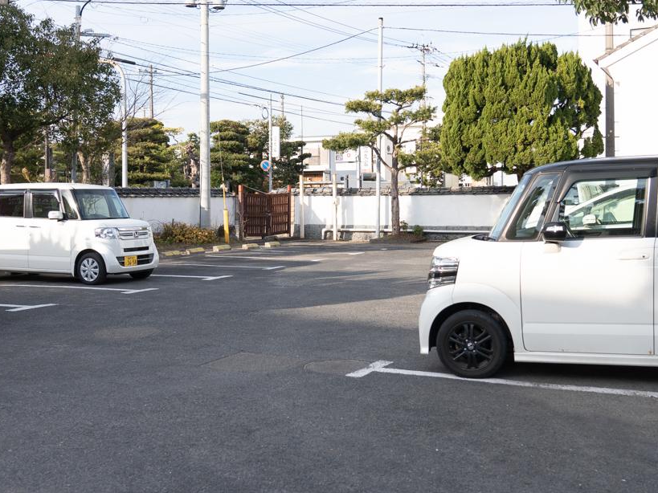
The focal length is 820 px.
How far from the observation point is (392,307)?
11.2 m

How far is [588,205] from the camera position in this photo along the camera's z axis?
6.46 m

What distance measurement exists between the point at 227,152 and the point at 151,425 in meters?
42.1

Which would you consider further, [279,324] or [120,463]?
[279,324]

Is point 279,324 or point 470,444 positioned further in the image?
point 279,324

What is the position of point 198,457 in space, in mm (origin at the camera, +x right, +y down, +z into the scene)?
(-757, 1212, 4825)

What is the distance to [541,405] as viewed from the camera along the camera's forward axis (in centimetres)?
599

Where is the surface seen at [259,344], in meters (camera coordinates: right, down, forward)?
(-0.71, 0.99, 8.49)

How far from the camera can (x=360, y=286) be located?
14.1 m

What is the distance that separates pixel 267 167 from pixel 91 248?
66.0ft

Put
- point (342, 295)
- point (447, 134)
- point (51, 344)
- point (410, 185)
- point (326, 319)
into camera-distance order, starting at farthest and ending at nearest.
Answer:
point (410, 185)
point (447, 134)
point (342, 295)
point (326, 319)
point (51, 344)

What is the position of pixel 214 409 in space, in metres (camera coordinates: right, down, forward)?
(-0.82, 1.15, 5.91)

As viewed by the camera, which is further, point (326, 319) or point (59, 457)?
point (326, 319)

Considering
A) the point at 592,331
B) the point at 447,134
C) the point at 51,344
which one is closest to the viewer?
the point at 592,331

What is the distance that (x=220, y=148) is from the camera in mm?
46649

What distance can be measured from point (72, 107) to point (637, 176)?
15608 millimetres

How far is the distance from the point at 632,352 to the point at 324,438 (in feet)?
8.63

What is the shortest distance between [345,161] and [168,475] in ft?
218

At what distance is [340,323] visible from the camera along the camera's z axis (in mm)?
9894

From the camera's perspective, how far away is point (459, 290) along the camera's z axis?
21.8ft

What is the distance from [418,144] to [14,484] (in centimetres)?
3434

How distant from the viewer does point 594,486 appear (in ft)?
14.5

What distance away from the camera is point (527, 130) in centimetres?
2733
